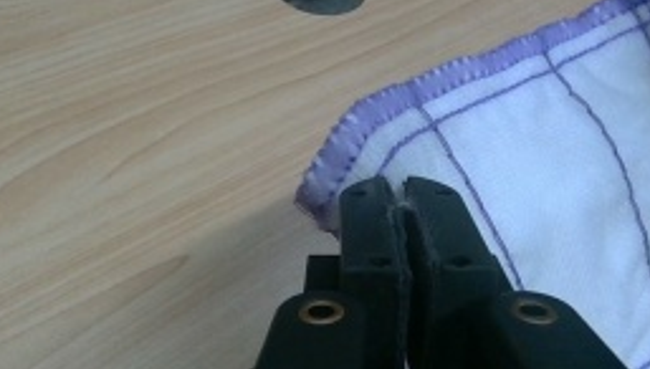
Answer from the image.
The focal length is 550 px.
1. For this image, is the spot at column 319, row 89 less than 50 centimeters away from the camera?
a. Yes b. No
a
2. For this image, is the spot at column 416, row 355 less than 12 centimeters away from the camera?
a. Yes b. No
a
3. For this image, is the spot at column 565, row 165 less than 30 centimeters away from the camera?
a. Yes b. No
a
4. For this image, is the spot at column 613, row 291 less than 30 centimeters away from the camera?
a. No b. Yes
b
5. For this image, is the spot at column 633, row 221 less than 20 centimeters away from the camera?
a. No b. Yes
b
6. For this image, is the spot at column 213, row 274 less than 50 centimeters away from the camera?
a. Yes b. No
a
